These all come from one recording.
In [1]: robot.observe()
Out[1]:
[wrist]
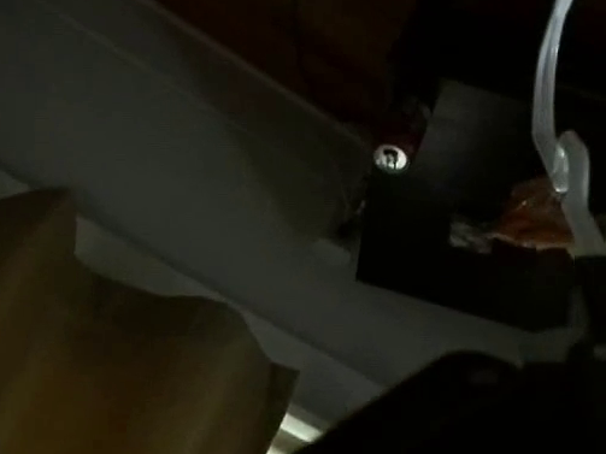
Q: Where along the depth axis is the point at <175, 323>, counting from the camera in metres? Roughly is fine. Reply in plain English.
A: Looking through the camera, the point at <175, 323> is about 1.5 metres away.
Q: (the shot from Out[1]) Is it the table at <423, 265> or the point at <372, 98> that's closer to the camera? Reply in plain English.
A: In the comparison between the table at <423, 265> and the point at <372, 98>, the closer to the camera is the table at <423, 265>.
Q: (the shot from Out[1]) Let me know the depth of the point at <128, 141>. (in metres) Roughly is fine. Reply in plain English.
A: The point at <128, 141> has a depth from the camera of 1.8 metres.
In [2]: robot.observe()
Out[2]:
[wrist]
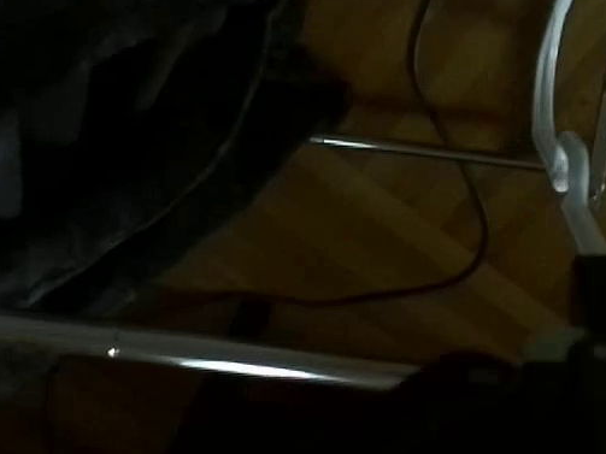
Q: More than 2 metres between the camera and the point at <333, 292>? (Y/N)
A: N.
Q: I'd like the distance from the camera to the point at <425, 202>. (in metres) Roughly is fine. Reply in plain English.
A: The distance from the camera to the point at <425, 202> is 1.4 metres.
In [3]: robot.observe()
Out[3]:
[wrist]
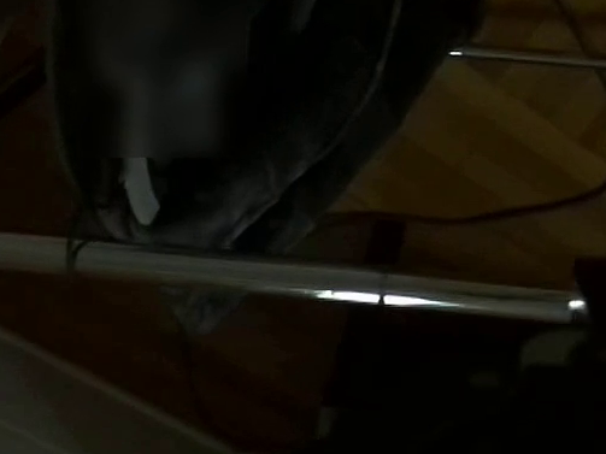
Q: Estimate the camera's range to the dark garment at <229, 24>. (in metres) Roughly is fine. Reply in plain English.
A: The dark garment at <229, 24> appears at a camera distance of 0.6 metres.
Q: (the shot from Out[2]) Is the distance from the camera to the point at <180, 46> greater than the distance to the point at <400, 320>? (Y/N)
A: N.
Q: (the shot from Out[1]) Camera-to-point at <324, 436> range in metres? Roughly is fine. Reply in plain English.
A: The point at <324, 436> is at a depth of 0.1 metres.
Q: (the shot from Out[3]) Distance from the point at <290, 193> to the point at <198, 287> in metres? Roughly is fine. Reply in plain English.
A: The Euclidean distance from the point at <198, 287> to the point at <290, 193> measures 0.3 metres.
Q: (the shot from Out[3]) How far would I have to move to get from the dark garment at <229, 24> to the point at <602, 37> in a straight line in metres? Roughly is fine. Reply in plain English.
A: The direct distance between the dark garment at <229, 24> and the point at <602, 37> works out to 0.8 metres.
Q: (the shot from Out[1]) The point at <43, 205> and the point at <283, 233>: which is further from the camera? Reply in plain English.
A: Of the point at <43, 205> and the point at <283, 233>, the more remote from the camera is the point at <283, 233>.
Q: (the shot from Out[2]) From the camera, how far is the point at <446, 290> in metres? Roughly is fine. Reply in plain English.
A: The camera is separated from the point at <446, 290> by 1.4 metres.
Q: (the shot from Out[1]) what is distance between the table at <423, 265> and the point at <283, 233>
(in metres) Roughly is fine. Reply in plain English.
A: In the real scene, the table at <423, 265> and the point at <283, 233> are separated by 0.3 metres, point to point.
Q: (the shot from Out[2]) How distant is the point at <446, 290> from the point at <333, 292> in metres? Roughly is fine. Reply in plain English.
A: A straight line from the point at <333, 292> to the point at <446, 290> would be 0.2 metres long.
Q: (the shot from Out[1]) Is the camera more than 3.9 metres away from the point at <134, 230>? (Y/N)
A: N.
